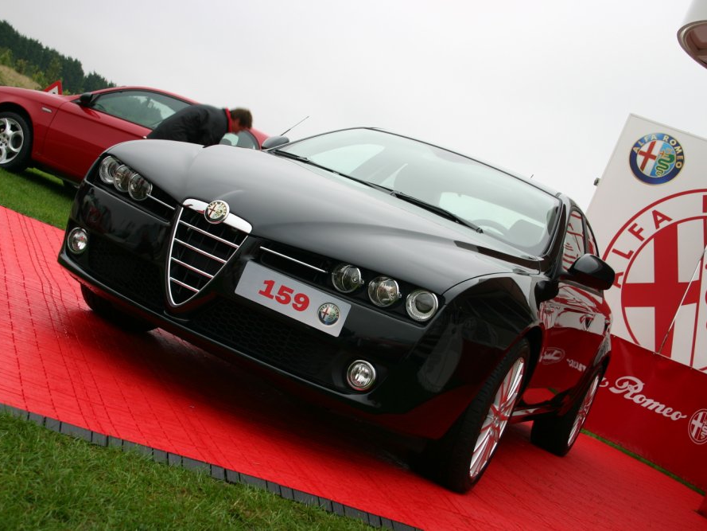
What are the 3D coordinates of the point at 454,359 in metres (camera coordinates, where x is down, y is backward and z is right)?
(0.37, -3.78, 0.40)

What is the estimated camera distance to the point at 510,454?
20.7 feet

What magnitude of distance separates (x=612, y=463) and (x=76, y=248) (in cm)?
547

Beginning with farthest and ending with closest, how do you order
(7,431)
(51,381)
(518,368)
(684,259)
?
(684,259)
(518,368)
(51,381)
(7,431)

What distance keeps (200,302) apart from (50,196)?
25.3 ft

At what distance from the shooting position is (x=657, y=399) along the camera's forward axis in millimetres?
9405

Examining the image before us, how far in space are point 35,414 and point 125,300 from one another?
41.7 inches

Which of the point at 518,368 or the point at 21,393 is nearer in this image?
the point at 21,393

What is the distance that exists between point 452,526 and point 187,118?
625 centimetres

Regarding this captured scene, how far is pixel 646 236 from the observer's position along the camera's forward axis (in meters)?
10.1

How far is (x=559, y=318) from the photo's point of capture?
4929 millimetres

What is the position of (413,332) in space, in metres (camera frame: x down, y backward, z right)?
(0.26, -3.69, 0.23)

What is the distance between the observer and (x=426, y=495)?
13.5 ft

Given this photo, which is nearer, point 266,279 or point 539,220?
point 266,279

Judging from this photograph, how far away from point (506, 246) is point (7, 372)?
237 centimetres

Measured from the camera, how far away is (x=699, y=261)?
9.58 metres

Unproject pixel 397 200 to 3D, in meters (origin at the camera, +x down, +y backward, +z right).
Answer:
(-0.33, -4.79, 0.22)

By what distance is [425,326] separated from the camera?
3.70 metres

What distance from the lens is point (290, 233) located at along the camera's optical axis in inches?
151

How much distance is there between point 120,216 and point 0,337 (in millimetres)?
727

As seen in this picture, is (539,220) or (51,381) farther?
(539,220)

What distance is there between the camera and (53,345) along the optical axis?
424 cm

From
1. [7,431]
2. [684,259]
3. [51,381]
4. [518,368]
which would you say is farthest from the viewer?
[684,259]
